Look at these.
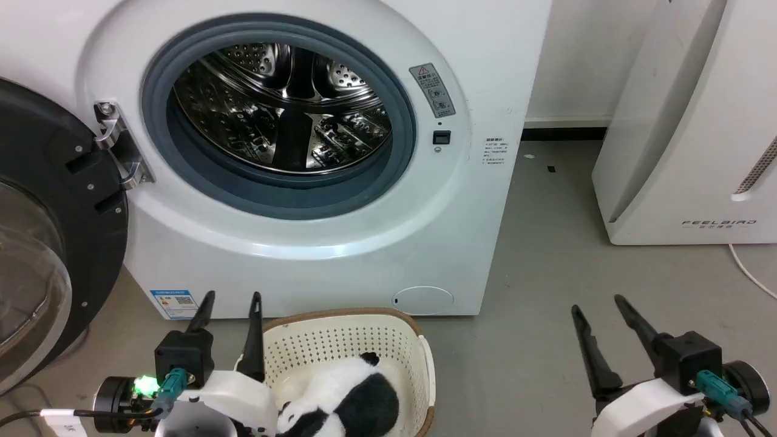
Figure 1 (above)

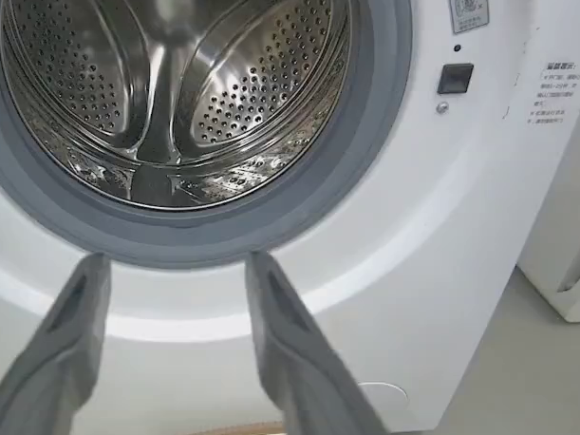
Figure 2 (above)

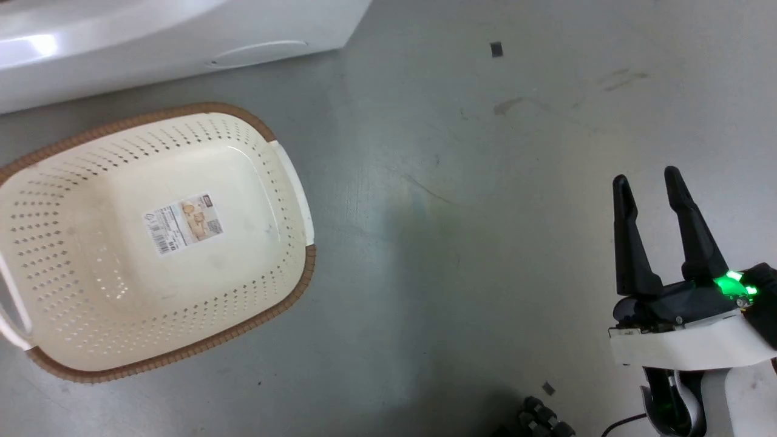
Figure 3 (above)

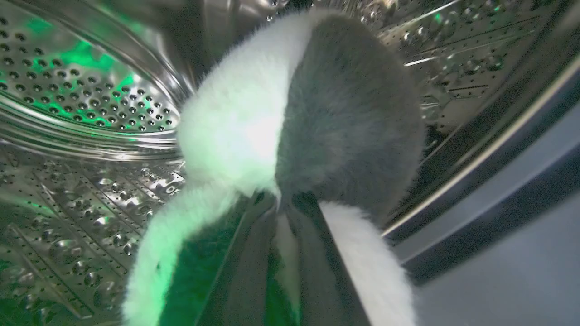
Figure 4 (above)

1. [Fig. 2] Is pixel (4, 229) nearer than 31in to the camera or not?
yep
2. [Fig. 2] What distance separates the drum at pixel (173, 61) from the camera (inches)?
28.0in
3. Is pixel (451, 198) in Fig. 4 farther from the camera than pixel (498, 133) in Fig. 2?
nope
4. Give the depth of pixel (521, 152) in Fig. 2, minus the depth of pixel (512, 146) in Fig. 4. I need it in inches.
12.2in
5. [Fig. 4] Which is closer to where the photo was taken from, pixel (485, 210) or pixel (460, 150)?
pixel (485, 210)
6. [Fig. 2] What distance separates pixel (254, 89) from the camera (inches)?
30.4in
